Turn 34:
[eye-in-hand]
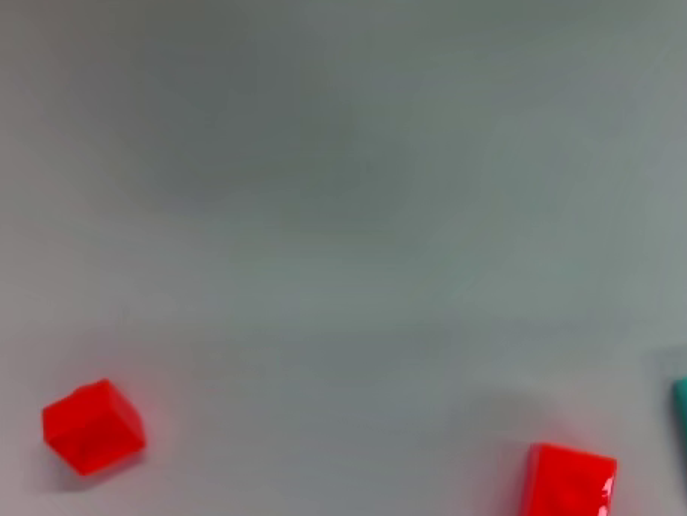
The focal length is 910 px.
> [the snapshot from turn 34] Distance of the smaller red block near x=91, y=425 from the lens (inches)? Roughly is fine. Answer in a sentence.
That's 8 inches.
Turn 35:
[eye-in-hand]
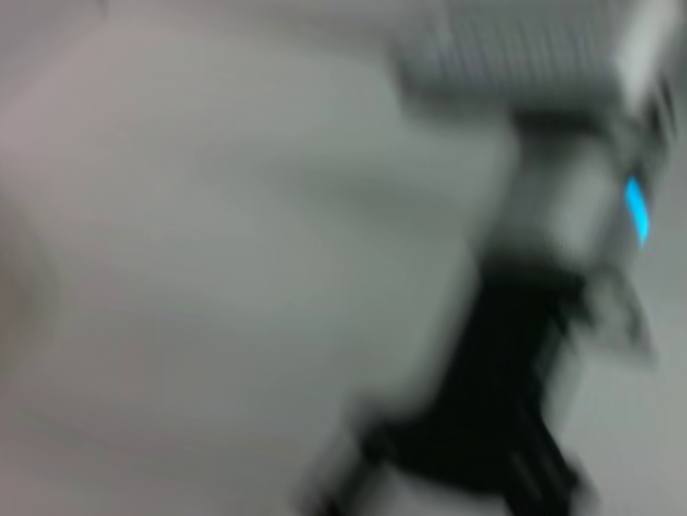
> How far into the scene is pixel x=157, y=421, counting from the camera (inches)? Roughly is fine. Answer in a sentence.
It's 18 inches away.
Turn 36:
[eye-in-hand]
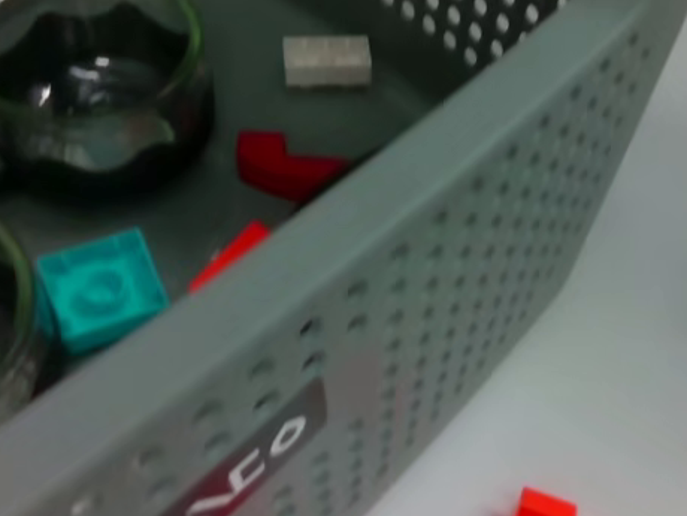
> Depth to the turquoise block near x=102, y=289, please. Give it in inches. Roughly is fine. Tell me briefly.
Looks like 11 inches.
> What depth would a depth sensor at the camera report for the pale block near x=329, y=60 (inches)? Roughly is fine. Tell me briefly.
13 inches.
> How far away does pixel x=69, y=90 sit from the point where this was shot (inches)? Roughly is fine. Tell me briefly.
Roughly 13 inches from the viewpoint.
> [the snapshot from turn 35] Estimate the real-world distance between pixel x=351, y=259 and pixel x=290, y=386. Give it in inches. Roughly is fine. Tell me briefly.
Close to 4 inches.
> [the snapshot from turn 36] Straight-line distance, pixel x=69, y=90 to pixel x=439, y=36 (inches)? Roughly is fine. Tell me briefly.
~5 inches
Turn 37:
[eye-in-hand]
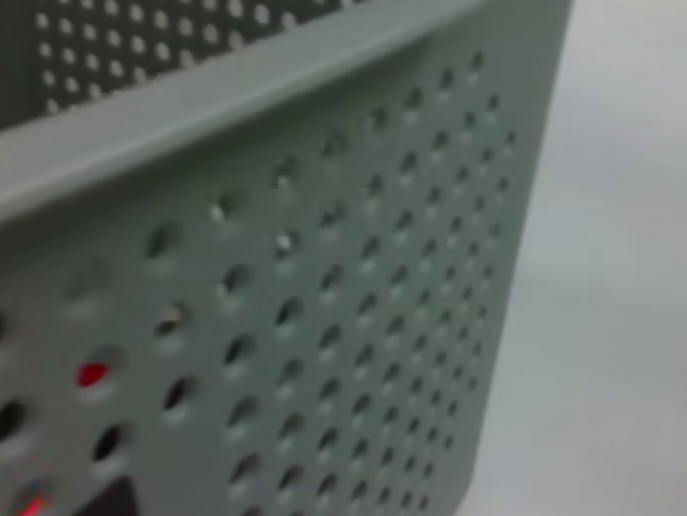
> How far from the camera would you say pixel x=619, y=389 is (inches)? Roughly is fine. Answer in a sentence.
I'd estimate 12 inches.
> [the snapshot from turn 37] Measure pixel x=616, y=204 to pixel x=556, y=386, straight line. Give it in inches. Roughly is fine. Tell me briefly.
approx 5 inches
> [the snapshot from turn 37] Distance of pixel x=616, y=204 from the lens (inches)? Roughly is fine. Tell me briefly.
Maybe 16 inches.
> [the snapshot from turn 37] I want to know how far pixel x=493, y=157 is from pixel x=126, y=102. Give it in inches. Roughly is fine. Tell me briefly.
4 inches
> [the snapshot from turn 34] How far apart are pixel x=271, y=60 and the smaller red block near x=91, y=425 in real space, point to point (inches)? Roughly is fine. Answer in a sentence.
I get 4 inches.
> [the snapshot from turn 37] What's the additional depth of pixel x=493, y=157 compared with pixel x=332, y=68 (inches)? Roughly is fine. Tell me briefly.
About 3 inches further away.
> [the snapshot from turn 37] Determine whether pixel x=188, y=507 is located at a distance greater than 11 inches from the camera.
no
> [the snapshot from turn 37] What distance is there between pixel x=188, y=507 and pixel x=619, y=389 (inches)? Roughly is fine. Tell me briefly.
8 inches
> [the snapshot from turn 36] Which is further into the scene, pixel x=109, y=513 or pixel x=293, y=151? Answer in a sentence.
Pixel x=293, y=151 sits farther back.
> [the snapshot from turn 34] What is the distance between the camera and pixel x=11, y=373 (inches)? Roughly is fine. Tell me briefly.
8 inches, roughly.
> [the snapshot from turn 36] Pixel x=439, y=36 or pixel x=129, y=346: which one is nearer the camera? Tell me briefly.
pixel x=129, y=346
